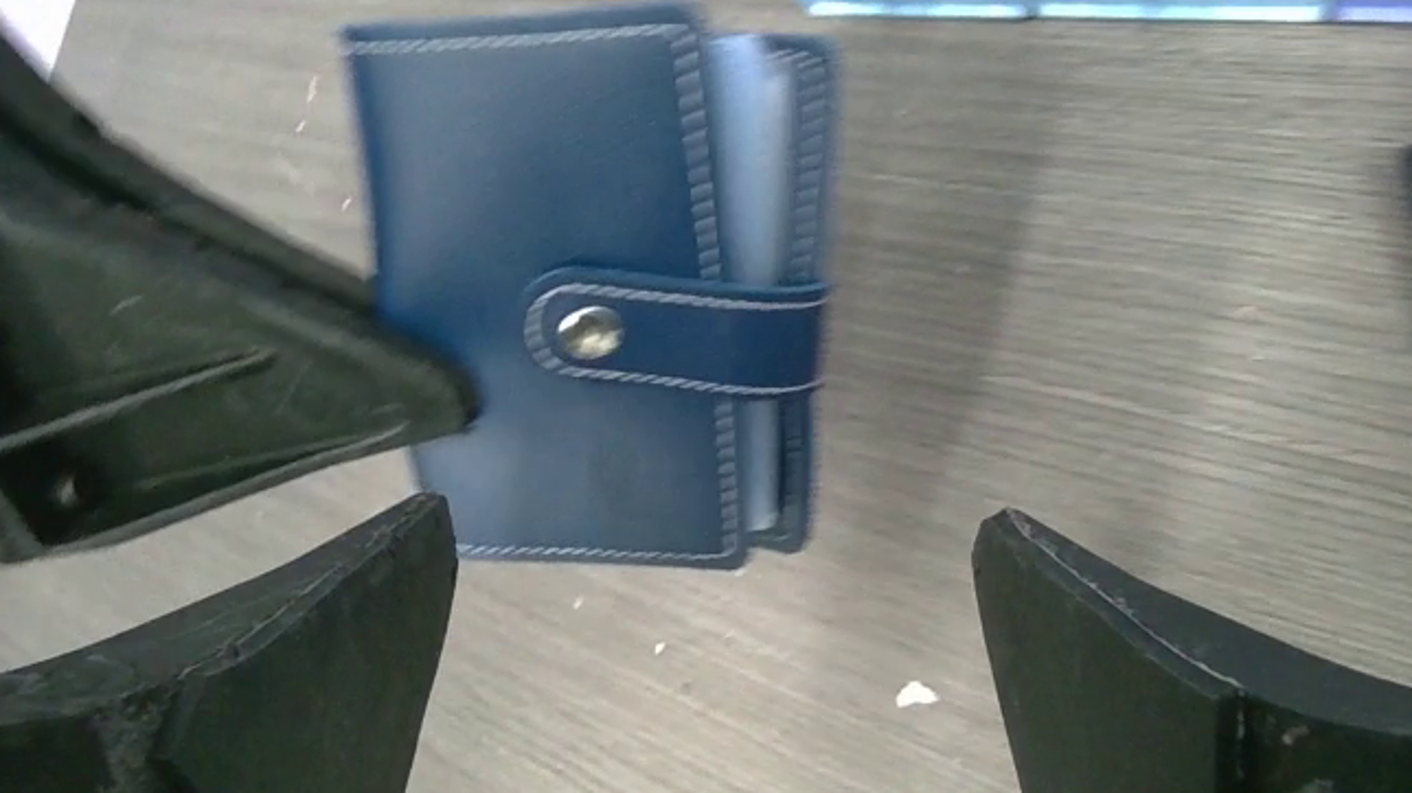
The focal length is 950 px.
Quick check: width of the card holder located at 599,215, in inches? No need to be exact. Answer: About 3 inches across.
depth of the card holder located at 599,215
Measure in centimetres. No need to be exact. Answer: The camera is 16 centimetres from the card holder located at 599,215.
